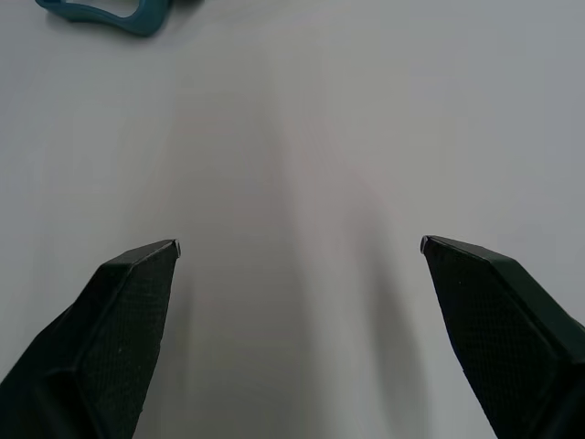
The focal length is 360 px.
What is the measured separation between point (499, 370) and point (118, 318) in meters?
0.072

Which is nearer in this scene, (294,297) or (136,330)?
(136,330)

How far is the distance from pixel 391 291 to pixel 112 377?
0.100 metres

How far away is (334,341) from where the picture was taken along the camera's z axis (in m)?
0.130

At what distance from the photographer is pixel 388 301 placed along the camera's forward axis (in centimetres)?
13.3

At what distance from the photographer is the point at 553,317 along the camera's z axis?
2.39 inches

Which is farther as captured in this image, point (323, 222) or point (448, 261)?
point (323, 222)

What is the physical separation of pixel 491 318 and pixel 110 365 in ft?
0.235

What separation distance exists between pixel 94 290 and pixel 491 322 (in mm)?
76

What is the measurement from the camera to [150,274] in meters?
0.081

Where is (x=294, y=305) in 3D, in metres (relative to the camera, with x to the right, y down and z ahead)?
(0.003, 0.033, 0.136)

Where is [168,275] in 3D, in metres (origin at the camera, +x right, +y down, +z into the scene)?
(-0.032, 0.015, 0.096)

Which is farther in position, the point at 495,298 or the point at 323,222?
the point at 323,222

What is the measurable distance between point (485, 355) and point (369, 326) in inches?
2.40

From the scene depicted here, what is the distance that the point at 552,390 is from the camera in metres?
0.056

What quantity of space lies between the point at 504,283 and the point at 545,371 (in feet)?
0.054

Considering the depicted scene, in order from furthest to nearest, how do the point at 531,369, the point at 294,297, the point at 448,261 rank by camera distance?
1. the point at 294,297
2. the point at 448,261
3. the point at 531,369

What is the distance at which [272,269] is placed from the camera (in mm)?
143

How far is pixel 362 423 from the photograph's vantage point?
0.118 meters

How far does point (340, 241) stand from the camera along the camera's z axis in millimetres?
145

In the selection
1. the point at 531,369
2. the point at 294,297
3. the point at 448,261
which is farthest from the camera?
the point at 294,297

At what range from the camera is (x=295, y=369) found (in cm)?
12.7

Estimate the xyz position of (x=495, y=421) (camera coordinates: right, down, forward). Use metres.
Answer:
(0.040, 0.039, 0.068)
